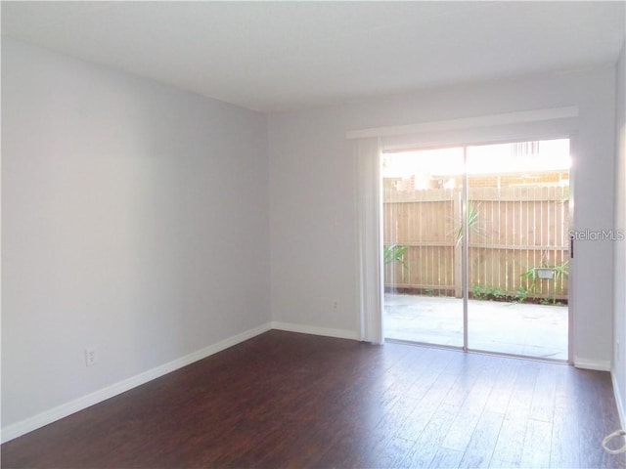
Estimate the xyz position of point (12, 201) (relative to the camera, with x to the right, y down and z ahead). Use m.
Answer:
(-1.82, -0.20, 2.72)

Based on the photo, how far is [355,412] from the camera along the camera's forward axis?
9.81ft

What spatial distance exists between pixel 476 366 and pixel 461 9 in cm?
277

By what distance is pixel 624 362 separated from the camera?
2.79 metres

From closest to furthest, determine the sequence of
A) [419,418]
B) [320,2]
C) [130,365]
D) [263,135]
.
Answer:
[320,2] < [419,418] < [130,365] < [263,135]

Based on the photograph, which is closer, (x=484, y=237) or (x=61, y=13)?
(x=61, y=13)

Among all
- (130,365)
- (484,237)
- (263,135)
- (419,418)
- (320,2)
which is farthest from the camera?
(263,135)

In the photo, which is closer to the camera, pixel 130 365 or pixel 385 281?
pixel 130 365

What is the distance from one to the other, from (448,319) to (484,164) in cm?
156

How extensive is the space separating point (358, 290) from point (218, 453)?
2.44 metres

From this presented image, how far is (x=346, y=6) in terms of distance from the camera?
2393 mm

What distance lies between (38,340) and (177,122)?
2035 mm

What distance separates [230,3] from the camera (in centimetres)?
234

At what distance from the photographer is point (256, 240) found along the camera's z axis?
16.2 ft

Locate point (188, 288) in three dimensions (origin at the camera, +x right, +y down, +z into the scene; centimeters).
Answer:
(-112, 49, 404)

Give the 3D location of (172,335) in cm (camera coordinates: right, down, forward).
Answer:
(-121, 87, 388)

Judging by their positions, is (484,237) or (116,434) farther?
(484,237)

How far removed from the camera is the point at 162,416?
9.77 ft

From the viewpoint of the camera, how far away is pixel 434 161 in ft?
14.5

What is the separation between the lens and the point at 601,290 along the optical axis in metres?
3.65

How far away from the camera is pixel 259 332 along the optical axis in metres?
4.97

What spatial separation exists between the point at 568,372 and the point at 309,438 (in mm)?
2281

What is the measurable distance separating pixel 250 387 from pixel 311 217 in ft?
6.70
